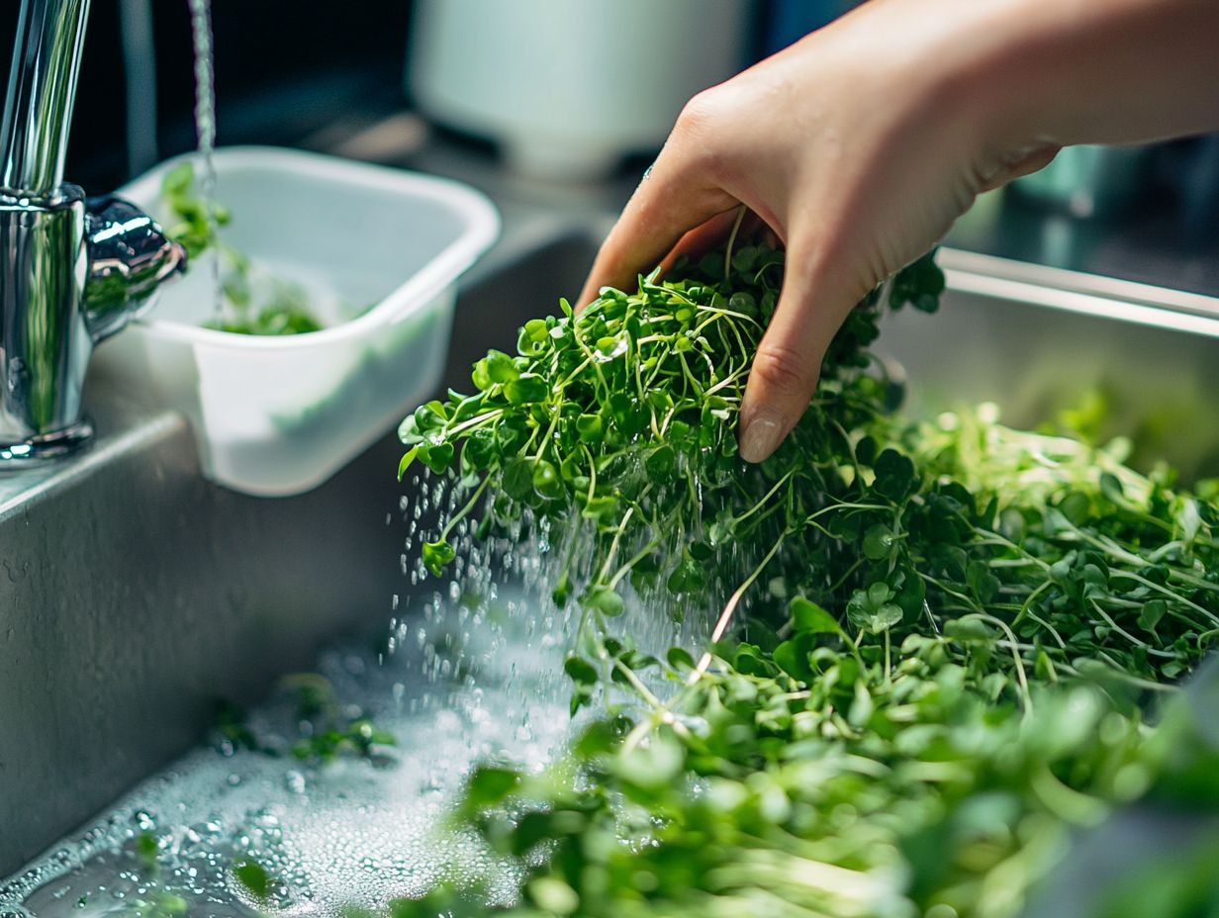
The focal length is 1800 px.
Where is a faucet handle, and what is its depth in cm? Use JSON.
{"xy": [125, 263], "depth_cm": 64.7}
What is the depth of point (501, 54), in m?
0.888
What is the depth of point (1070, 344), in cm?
77.8
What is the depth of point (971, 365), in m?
0.799
